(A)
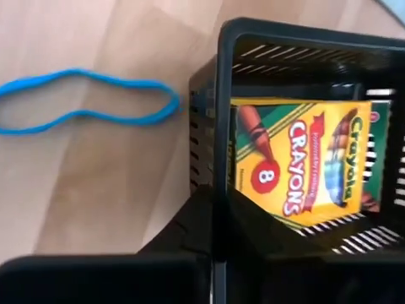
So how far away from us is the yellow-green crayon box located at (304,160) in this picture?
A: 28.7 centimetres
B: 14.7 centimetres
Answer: B: 14.7 centimetres
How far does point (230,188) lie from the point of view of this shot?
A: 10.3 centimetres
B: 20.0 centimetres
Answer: A: 10.3 centimetres
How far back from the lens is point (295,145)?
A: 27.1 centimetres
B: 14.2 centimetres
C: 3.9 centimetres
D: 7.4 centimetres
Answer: B: 14.2 centimetres
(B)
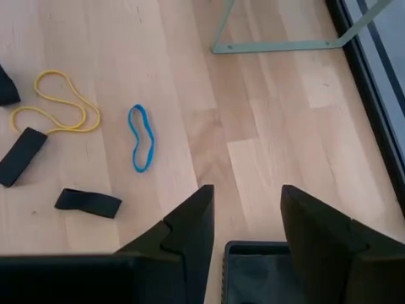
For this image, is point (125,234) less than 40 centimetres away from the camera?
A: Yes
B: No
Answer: A: Yes
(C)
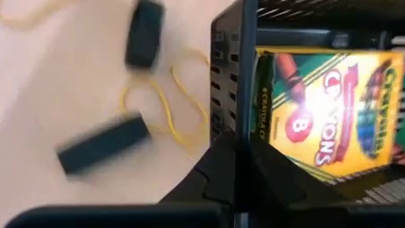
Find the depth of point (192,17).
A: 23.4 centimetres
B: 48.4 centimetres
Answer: A: 23.4 centimetres
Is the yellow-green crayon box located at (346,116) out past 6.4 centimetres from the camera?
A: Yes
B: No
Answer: A: Yes
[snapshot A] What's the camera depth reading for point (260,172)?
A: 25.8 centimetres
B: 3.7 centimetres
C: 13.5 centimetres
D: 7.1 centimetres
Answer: C: 13.5 centimetres
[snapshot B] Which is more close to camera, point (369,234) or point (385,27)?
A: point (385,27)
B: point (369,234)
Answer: B: point (369,234)
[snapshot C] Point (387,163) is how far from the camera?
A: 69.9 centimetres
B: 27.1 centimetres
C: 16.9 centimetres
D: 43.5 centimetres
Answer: C: 16.9 centimetres
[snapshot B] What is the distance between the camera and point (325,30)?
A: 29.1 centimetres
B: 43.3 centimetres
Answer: B: 43.3 centimetres
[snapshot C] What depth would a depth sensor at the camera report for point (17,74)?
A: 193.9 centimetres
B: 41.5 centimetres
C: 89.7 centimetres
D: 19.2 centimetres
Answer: D: 19.2 centimetres
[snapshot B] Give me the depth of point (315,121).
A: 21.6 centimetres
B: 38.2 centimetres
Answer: B: 38.2 centimetres
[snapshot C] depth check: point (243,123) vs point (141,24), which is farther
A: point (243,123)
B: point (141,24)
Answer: B: point (141,24)
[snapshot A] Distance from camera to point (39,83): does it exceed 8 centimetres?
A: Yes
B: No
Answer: A: Yes
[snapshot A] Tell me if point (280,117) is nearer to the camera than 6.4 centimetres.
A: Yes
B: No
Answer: B: No
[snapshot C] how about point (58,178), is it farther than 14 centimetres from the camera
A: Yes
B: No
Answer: A: Yes
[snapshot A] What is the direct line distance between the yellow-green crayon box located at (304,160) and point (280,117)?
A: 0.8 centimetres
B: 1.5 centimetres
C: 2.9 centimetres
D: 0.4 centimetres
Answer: C: 2.9 centimetres
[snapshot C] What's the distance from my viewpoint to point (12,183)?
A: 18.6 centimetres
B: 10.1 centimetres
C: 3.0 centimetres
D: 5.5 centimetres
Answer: A: 18.6 centimetres
